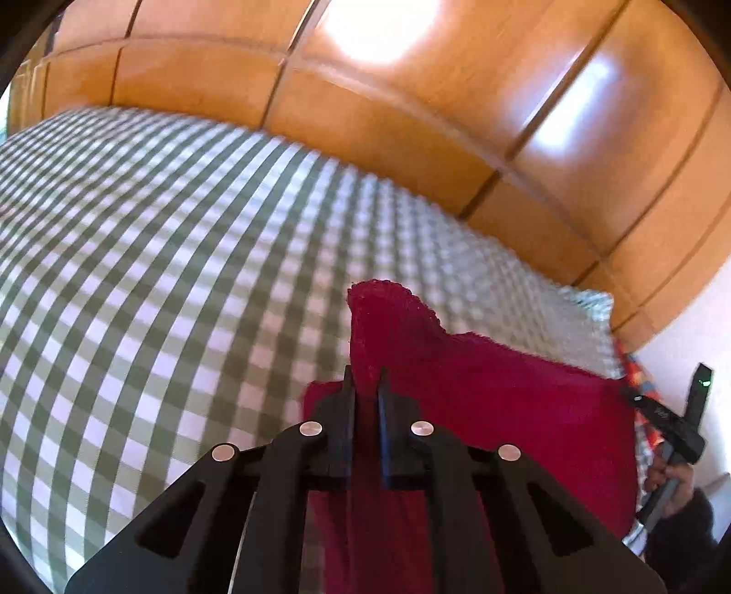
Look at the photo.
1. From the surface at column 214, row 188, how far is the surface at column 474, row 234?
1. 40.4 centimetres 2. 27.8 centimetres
1. 40.4 centimetres
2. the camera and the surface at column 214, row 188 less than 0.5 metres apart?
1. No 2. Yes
2. Yes
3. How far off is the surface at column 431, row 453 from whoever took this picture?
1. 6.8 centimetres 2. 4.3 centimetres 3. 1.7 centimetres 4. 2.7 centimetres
1. 6.8 centimetres
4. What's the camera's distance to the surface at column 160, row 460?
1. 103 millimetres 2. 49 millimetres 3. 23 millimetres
1. 103 millimetres
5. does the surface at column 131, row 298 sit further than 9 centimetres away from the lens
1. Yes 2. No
1. Yes
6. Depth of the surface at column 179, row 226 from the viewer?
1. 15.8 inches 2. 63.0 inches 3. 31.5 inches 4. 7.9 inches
4. 7.9 inches
